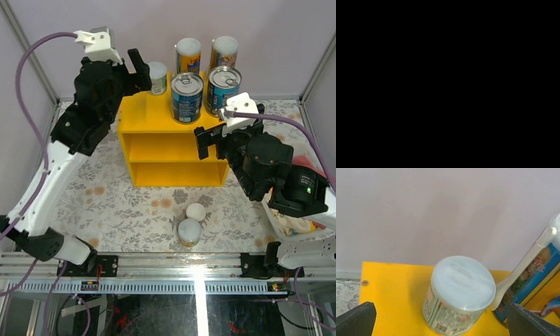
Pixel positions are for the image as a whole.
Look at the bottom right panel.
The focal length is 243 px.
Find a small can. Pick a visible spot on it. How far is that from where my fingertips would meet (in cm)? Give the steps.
Where the fingertips would meet: pixel (438, 308), depth ≈ 14.9 cm
Small can: pixel (458, 295), depth ≈ 23.3 cm
Forward = object depth − fingertip depth = 23.3 − 14.9 = 8.4 cm
Right of the fingertips ≈ 1.8 cm
Down from the fingertips ≈ -0.2 cm
Total distance = √(forward² + right² + down²) = √(8.4² + 1.8² + (-0.2)²) = 8.6 cm
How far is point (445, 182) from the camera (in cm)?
51.6
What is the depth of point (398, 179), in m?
0.495
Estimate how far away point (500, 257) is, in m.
0.744
